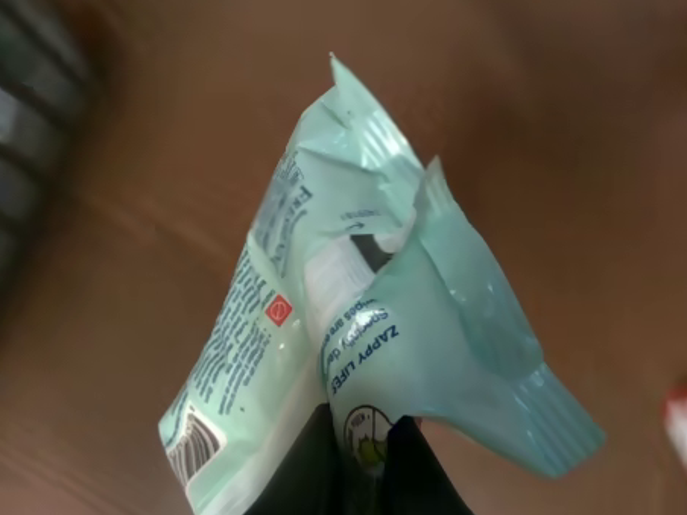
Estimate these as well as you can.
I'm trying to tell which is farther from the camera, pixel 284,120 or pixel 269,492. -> pixel 284,120
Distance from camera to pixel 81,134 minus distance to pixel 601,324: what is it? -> about 5.6cm
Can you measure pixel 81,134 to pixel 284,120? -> about 14.9cm
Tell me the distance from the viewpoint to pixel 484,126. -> about 33.9cm
